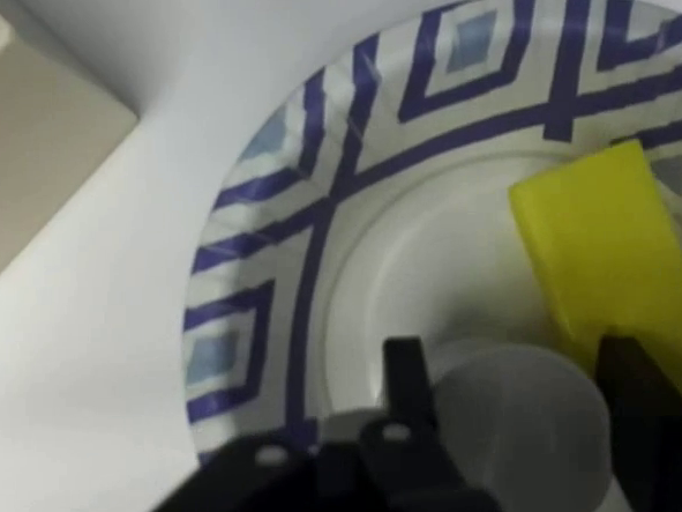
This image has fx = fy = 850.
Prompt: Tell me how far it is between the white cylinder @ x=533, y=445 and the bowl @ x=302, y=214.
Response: 7.1cm.

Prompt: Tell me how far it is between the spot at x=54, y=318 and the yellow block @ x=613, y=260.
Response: 14.3cm.

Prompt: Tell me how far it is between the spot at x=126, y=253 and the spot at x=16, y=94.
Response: 5.6cm.

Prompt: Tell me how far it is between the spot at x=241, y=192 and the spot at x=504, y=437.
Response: 7.4cm.

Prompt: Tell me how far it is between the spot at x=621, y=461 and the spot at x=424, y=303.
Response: 6.4cm.

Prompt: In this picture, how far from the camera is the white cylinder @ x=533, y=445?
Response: 15.3cm.

